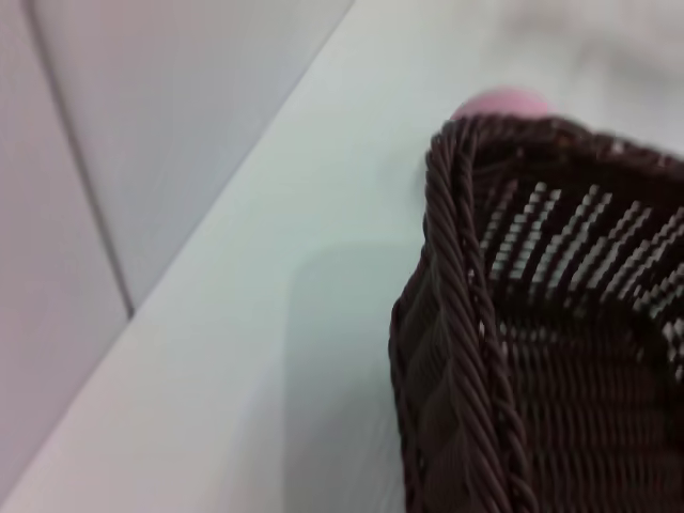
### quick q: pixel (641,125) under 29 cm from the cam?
Nope

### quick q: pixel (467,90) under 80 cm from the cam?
Yep

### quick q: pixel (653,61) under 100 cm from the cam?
Yep

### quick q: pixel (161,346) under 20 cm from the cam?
Nope

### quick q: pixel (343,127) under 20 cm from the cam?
Nope

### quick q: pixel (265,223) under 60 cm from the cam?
Yep

